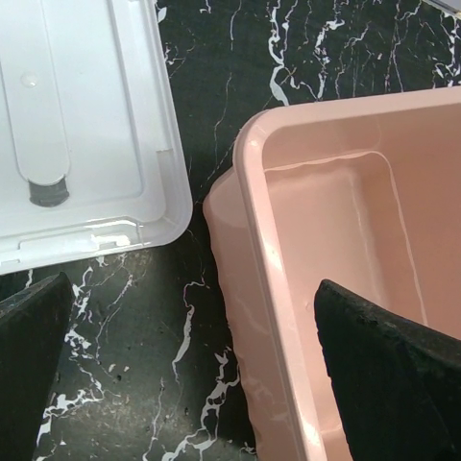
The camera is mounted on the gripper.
Q1. If I pad the canvas so the white lid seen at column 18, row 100 ends up centred, which side needs the extra padding, right or left?
A. left
B. right
A1. A

Q2. Suppose you stand behind the camera facing the same way. Which shoulder, right or left, is the white lid farther from?
A. left
B. right
A2. B

